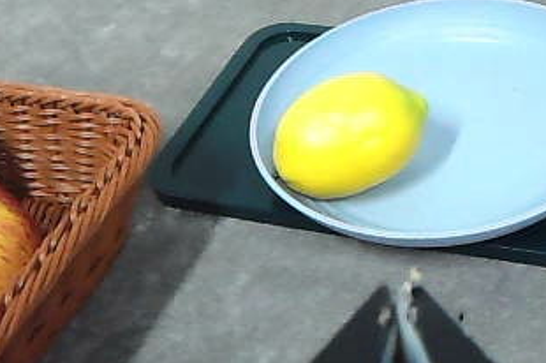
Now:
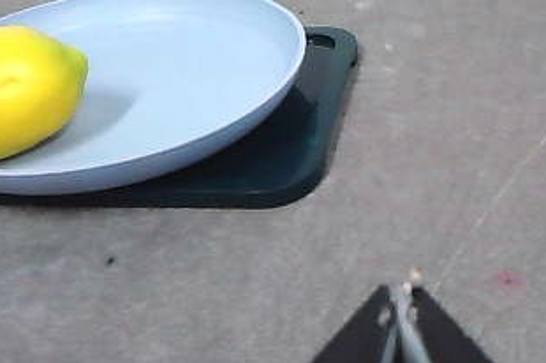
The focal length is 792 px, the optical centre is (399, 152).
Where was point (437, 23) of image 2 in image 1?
out of view
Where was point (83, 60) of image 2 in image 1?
[425, 105]
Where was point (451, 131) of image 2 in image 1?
out of view
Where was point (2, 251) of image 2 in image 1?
[363, 291]
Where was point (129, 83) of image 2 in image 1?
[452, 111]
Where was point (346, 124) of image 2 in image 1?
out of view
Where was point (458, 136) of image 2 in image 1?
out of view
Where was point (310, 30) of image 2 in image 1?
out of view
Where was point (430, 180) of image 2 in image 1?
out of view
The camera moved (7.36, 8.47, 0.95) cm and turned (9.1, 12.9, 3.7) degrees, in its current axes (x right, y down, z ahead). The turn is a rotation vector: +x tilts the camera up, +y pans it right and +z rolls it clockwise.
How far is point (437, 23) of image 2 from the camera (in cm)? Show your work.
In image 1: out of view, so can't triangulate
Estimated depth ≈ 49.0 cm
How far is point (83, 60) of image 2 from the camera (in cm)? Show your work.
In image 1: (425, 105)
Lens distortion: small
With the camera's turn undone = (425, 105) rotated by (-9.1, -12.9, -3.7) degrees = (245, 236)
Shift in y = 236 - 60 = 176 px
Pixels from centre = 236 - 152 = 84 px
Depth = (focal length · move down - pixels from centre · move ahead) / shift = (792 · 8.47 - 84 · 0.95) / 176 = (6708.24 - 79.8) / 176 = 6628.44 / 176 = 37.7 cm
